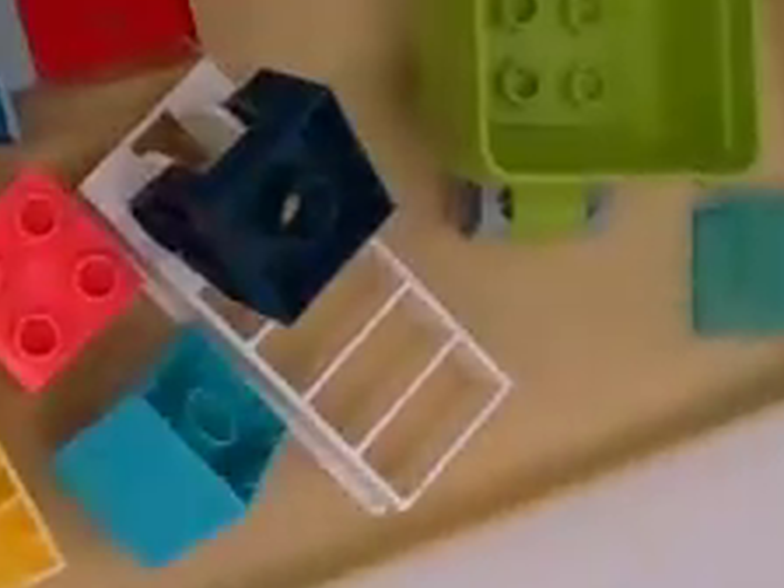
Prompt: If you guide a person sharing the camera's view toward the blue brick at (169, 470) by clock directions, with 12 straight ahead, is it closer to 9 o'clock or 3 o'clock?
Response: 9 o'clock.

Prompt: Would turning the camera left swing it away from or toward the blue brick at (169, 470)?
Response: Toward.

